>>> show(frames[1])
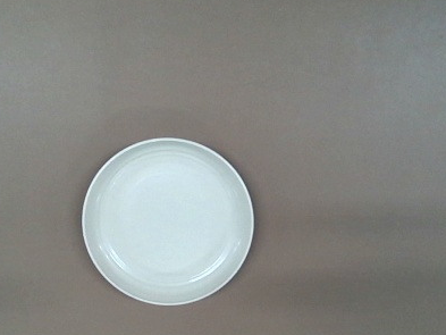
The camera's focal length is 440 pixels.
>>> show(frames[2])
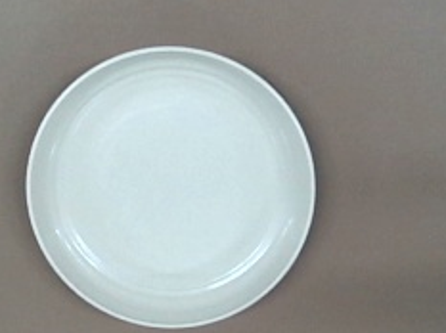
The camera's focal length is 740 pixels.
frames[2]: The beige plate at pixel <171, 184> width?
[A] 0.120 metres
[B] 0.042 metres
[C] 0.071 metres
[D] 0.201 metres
[D]
